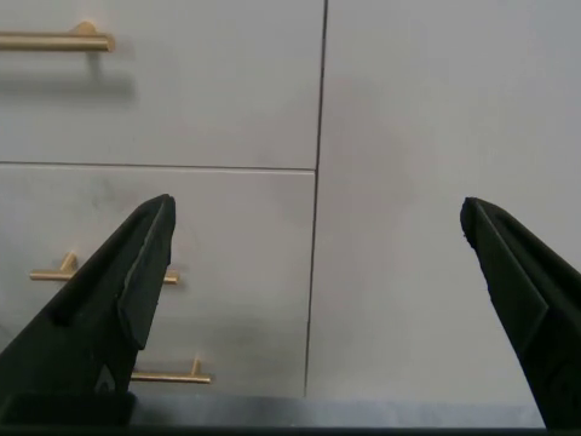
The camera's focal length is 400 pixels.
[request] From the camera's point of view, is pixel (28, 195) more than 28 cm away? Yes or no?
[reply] Yes.
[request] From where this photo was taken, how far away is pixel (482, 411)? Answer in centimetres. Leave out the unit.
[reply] 70
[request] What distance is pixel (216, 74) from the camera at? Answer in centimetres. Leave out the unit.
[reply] 30
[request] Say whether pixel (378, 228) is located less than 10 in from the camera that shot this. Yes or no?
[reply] No.
